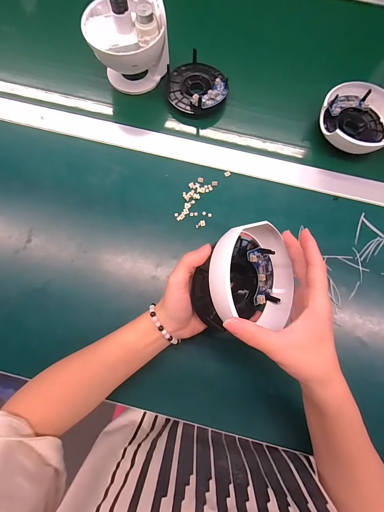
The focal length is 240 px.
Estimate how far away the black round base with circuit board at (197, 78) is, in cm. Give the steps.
Endpoints: (195, 48), (195, 116)
Physical size: about 11.1 cm
Size in pixels = 116 - 48 = 68 px
Depth = focal length * physical size / size in pixels = 240 * 11.1 / 68 = 39.2 cm
